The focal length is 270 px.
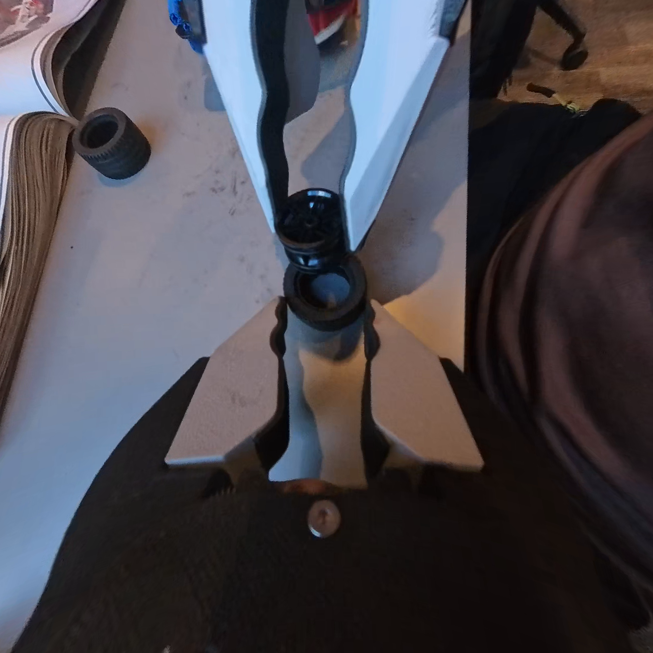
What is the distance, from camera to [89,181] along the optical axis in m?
0.210

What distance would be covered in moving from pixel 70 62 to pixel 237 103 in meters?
0.300

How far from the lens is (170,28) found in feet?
0.791

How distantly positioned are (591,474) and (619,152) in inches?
7.16

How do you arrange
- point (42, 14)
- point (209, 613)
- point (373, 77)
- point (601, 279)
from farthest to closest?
point (42, 14), point (601, 279), point (373, 77), point (209, 613)

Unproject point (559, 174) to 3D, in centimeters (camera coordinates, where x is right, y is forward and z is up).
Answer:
(20.0, 23.5, 13.0)

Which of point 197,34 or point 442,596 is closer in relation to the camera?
point 442,596

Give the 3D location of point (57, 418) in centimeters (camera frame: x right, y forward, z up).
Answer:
(-16.3, 16.6, -5.6)

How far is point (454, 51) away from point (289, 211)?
0.190 m

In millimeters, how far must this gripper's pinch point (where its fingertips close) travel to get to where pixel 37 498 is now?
198

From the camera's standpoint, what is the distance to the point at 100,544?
0.162ft

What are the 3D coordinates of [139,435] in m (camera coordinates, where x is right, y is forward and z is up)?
(-0.047, 0.068, -0.027)

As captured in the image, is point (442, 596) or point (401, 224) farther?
point (401, 224)

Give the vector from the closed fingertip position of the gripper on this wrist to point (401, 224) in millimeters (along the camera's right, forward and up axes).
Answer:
(46, 12, 46)

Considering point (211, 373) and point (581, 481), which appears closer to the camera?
point (211, 373)

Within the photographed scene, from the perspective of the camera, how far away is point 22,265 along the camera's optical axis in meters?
0.184

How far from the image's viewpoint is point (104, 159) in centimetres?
18.8

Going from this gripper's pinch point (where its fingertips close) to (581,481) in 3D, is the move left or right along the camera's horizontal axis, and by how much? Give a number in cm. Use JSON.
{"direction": "right", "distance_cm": 14.7}

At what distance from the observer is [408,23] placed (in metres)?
0.069

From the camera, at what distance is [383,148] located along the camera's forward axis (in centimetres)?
8.6

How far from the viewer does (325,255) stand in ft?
0.379

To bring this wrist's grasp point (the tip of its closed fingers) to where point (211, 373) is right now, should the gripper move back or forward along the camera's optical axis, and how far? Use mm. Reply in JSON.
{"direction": "back", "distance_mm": 66}

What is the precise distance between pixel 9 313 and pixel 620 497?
0.370 metres

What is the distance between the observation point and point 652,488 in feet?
0.413

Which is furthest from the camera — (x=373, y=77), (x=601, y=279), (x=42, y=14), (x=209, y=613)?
(x=42, y=14)

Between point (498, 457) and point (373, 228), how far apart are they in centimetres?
13.7

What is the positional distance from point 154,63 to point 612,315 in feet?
1.225
